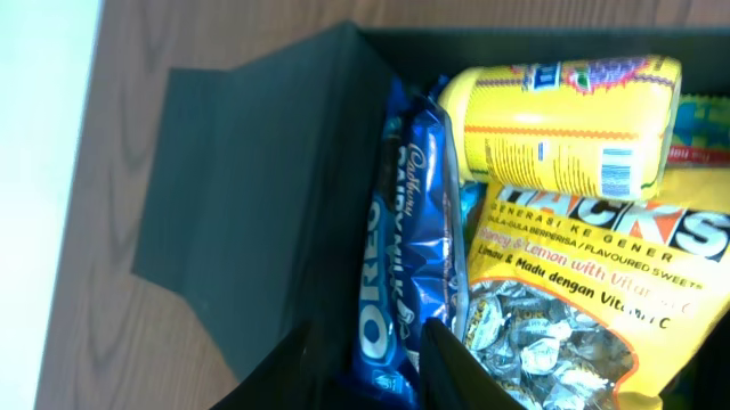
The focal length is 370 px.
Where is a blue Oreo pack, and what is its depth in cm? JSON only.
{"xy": [429, 263], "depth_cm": 17.5}
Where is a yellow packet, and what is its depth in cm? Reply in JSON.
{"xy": [619, 262], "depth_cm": 14.3}
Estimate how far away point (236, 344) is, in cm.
22.1
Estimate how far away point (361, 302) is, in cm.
20.9
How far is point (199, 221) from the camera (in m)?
0.318
